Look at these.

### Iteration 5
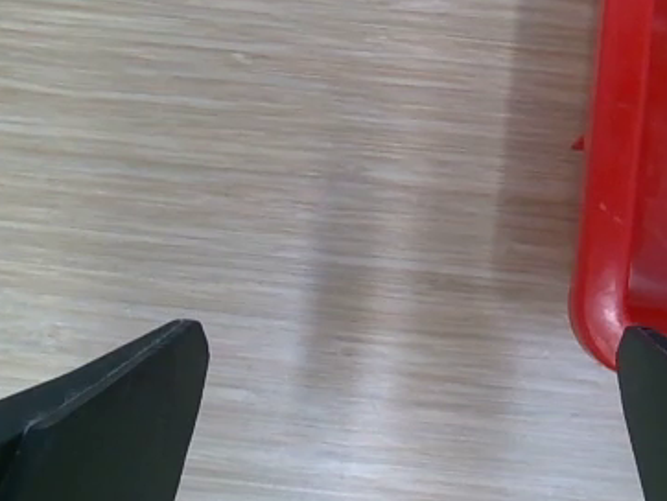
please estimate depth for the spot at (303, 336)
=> Roughly 277mm
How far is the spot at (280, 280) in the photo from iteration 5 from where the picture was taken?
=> Roughly 279mm

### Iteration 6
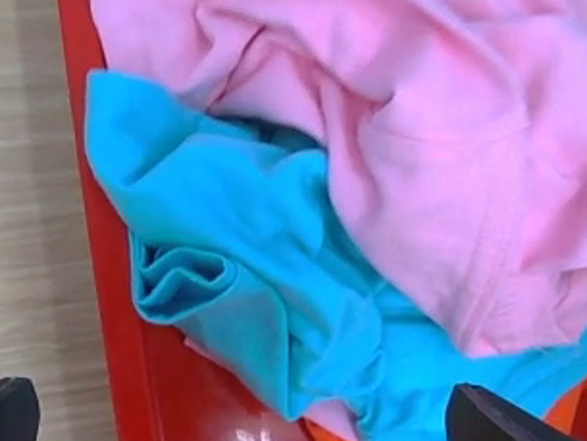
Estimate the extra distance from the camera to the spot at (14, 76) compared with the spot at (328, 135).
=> Roughly 84mm
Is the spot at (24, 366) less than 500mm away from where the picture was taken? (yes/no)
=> Yes
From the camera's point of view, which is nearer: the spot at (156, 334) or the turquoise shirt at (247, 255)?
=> The turquoise shirt at (247, 255)

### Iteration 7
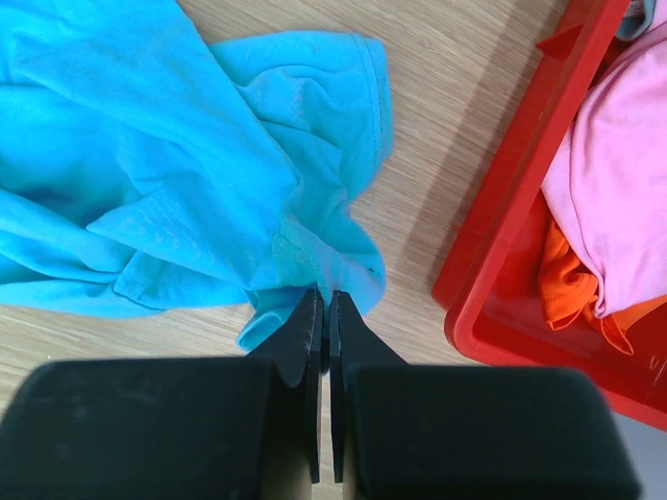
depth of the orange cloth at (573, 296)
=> Roughly 296mm
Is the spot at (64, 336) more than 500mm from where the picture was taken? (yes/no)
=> No
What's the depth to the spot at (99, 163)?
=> Roughly 264mm
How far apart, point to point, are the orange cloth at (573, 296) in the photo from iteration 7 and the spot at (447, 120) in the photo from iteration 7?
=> Roughly 160mm
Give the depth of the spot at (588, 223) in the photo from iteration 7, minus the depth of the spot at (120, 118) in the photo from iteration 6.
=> 58mm

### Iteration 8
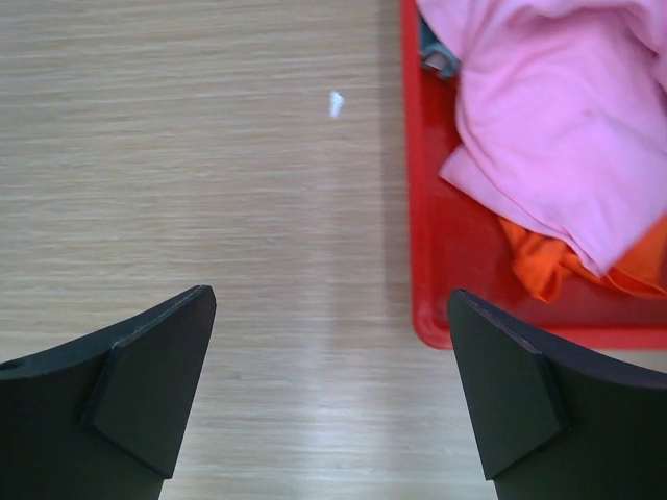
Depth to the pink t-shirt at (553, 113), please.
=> Roughly 334mm
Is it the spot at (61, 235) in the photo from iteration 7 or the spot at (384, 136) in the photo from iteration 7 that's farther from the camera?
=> The spot at (384, 136) in the photo from iteration 7
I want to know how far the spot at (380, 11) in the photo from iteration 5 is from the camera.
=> Roughly 278mm
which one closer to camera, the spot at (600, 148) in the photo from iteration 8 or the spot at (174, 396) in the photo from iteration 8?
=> The spot at (174, 396) in the photo from iteration 8
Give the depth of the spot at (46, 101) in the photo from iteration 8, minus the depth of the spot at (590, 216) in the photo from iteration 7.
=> 129mm
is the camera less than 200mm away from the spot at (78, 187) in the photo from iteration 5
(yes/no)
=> No
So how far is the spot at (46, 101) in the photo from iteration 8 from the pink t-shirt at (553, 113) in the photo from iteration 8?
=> Roughly 511mm
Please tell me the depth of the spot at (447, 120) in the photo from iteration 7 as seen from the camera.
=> Roughly 304mm
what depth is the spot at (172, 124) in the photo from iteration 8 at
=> Roughly 421mm
